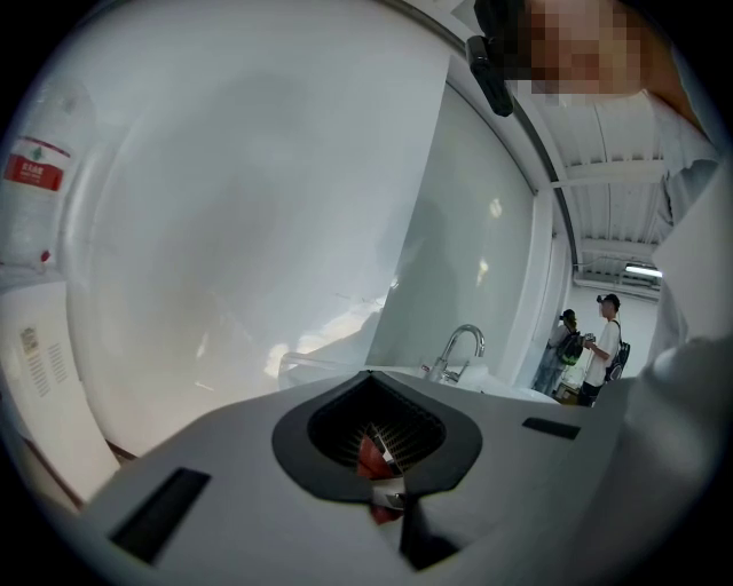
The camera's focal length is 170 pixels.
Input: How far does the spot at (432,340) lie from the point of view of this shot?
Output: The estimated depth of the spot at (432,340) from the camera is 83.4 cm.
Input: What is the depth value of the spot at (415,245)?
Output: The depth of the spot at (415,245) is 70.9 cm.
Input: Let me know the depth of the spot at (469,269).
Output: Measured from the camera, the spot at (469,269) is 88.6 cm away.
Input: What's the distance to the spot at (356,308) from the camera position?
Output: In camera coordinates, the spot at (356,308) has a depth of 47.6 cm.
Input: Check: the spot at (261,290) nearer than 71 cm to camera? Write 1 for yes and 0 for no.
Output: 1
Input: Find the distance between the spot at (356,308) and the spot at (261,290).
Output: The Euclidean distance from the spot at (356,308) to the spot at (261,290) measures 25.0 cm.
